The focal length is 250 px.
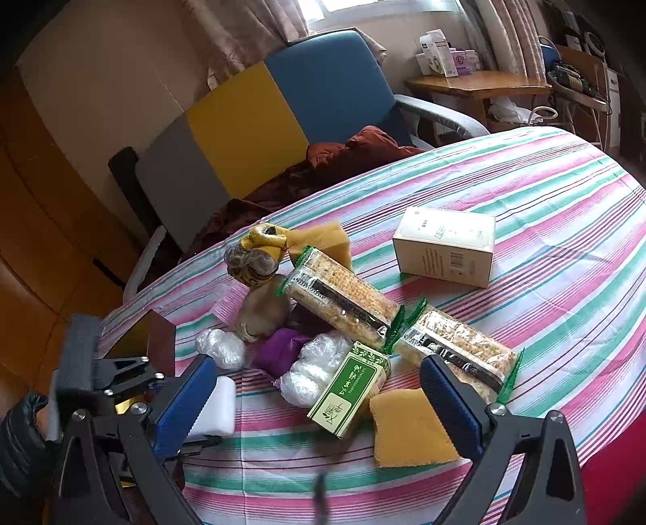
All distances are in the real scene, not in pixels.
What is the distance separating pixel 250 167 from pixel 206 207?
23.6 centimetres

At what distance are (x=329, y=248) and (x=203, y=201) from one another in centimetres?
81.1

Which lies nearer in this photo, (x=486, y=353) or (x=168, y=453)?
(x=168, y=453)

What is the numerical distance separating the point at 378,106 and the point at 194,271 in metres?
0.72

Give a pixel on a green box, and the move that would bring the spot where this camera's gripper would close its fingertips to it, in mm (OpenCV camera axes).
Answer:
(351, 392), offset (23, 45, 42)

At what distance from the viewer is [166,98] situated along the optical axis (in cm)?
64.9

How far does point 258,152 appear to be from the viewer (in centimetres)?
77.5

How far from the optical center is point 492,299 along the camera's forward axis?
0.19m

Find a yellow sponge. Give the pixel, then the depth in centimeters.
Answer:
(408, 428), 13.4 centimeters

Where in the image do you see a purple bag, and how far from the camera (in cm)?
(279, 351), 22.4 cm

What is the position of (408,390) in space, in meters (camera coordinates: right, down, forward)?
(0.060, 0.073, 0.149)

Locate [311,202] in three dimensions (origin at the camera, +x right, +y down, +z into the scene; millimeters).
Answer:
(-15, -144, 427)

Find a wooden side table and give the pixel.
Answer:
[477, 85]

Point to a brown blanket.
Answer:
[347, 154]

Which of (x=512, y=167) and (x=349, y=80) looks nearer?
(x=512, y=167)

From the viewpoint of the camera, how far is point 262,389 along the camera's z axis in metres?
0.24

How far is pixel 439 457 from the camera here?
118mm

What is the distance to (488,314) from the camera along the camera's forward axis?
7.42 inches

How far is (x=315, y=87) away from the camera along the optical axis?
2.014ft

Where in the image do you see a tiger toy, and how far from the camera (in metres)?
[254,259], 0.228 metres

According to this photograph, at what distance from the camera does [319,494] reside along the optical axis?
0.15m

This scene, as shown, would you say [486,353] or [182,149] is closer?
[486,353]

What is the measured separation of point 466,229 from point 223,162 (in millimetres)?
842
